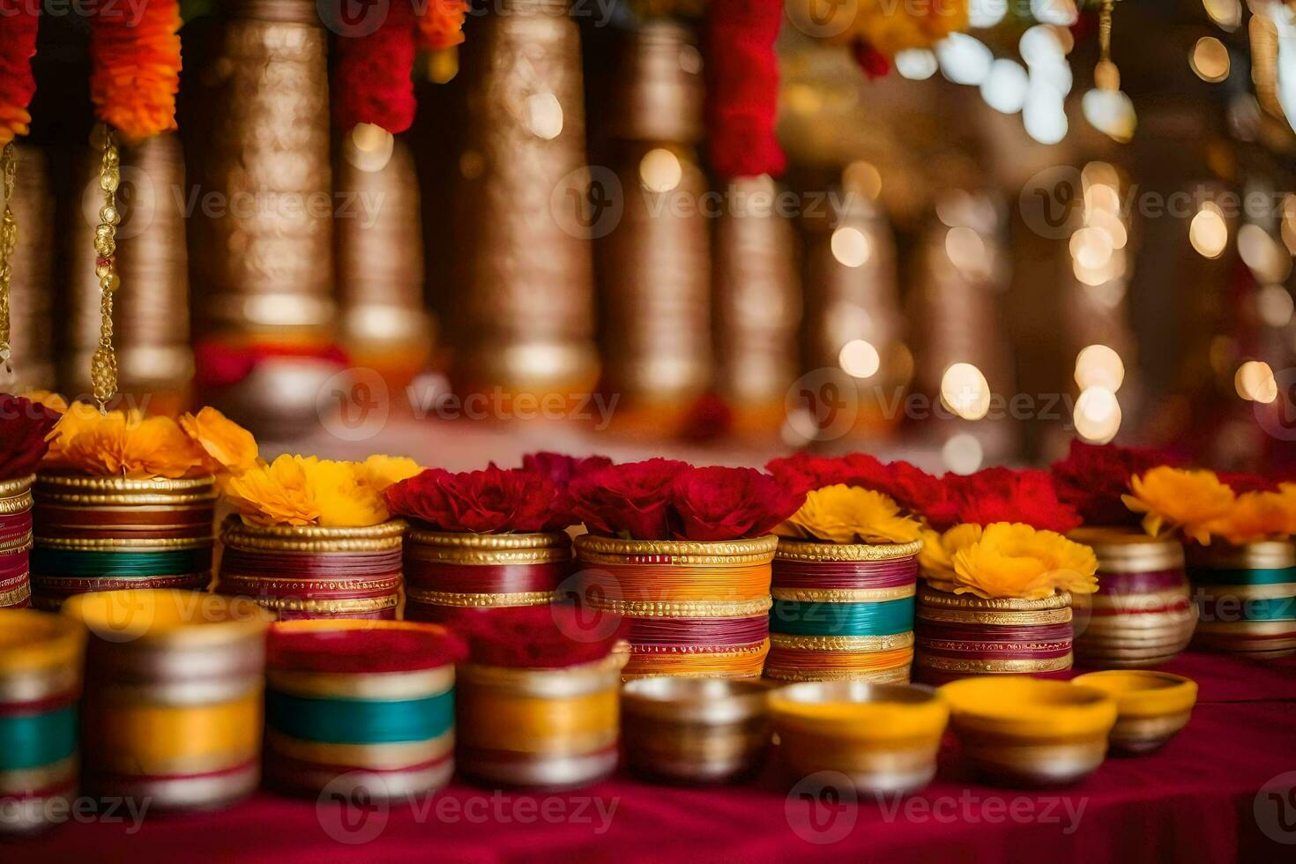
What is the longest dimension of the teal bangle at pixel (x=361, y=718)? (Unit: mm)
63

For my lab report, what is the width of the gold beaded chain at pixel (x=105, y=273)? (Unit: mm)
9

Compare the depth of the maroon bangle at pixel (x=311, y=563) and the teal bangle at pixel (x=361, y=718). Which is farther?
maroon bangle

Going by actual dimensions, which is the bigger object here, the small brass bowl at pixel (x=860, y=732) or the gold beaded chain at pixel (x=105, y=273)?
gold beaded chain

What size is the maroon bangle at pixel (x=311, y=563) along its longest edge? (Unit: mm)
70

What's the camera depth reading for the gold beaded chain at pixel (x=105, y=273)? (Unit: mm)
845

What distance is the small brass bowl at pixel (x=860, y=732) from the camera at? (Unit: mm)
661

